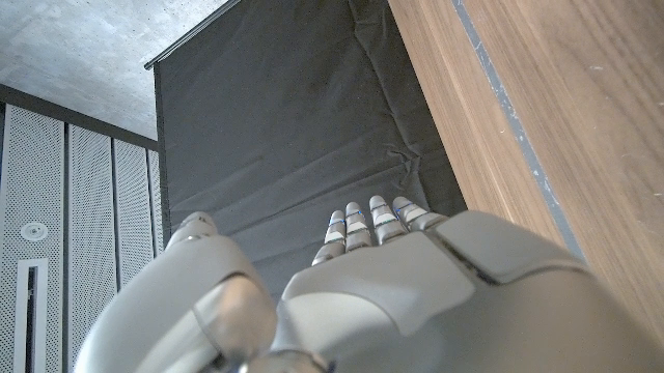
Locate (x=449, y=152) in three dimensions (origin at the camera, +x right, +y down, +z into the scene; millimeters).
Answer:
(258, -77, 485)

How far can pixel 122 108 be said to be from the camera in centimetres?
119.3

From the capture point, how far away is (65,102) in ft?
3.533

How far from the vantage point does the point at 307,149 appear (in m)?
0.618

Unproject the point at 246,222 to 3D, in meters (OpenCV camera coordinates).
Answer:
(-0.223, 0.075, 0.639)

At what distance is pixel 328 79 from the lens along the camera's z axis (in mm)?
638

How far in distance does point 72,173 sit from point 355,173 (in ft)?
4.300

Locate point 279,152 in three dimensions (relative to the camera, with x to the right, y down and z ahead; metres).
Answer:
(-0.133, -0.103, 0.646)

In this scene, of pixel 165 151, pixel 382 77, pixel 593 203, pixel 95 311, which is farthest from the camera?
pixel 95 311

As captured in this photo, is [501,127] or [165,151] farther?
[165,151]

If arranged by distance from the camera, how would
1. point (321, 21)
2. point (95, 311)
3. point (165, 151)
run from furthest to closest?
point (95, 311) > point (165, 151) > point (321, 21)

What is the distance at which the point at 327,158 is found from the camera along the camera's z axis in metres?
0.594

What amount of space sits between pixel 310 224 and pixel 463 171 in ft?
1.138

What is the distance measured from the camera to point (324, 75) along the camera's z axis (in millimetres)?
645

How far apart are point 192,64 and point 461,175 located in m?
0.935

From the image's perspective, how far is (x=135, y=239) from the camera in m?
1.178

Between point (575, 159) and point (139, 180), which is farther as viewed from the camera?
point (139, 180)

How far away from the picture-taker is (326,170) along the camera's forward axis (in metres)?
0.588

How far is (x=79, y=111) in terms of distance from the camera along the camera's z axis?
1135mm

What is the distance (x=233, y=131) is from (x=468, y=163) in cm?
63.3

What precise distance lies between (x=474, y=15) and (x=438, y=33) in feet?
0.375

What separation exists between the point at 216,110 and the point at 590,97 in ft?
2.729

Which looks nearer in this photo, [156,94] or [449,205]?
[449,205]
